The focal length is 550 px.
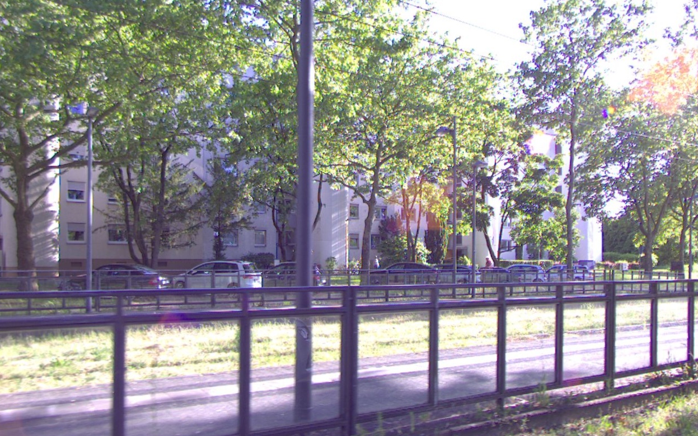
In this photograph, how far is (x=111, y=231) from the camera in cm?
4316

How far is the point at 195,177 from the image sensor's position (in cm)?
4321

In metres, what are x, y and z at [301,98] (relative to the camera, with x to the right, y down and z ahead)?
(-0.30, -0.73, 3.56)

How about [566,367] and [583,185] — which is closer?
[566,367]

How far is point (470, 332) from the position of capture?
10.2 meters

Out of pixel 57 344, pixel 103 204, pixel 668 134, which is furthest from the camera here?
pixel 103 204

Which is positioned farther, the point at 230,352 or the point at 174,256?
the point at 174,256

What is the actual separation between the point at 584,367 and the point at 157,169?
3621 cm

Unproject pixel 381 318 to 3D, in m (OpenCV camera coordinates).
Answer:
(0.74, 2.29, 12.90)

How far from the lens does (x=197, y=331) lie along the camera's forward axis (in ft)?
34.0

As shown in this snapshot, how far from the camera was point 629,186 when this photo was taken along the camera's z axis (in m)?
44.0

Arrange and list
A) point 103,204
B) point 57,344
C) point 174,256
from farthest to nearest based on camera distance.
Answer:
1. point 174,256
2. point 103,204
3. point 57,344

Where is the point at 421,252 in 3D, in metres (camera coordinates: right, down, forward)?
(6.70, 3.18, 52.11)

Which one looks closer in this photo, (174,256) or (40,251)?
(40,251)

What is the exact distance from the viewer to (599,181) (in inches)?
1676

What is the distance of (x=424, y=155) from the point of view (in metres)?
40.2

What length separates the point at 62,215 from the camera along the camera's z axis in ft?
121

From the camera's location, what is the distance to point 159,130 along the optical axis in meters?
20.4

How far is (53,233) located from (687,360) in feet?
114

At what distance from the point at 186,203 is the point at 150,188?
3.53 metres

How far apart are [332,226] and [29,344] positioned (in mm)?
38007

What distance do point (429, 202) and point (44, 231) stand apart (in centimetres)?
3045

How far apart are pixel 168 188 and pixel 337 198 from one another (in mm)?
14882
